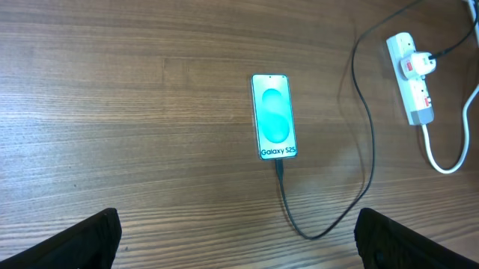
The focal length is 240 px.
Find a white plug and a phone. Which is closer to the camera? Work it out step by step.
White plug: at (418, 66), depth: about 48.9 cm
Phone: at (270, 85), depth: about 41.9 cm
Compare the depths: 41.9 < 48.9
Answer: phone
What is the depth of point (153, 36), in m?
0.369
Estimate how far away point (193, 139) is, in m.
0.370
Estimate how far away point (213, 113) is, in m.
0.386
